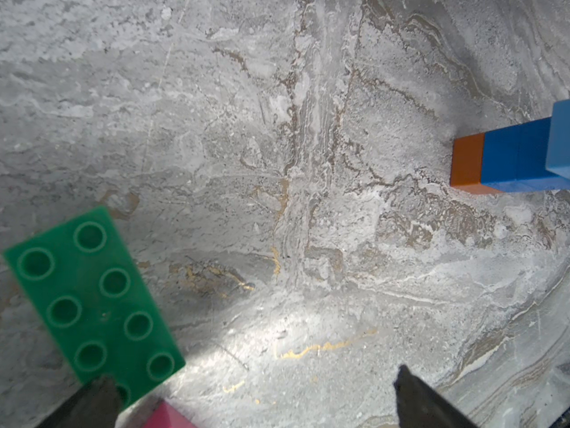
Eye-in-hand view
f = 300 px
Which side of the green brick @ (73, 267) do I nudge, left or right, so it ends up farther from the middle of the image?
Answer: Right.
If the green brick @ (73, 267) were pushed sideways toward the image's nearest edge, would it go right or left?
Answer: Left.
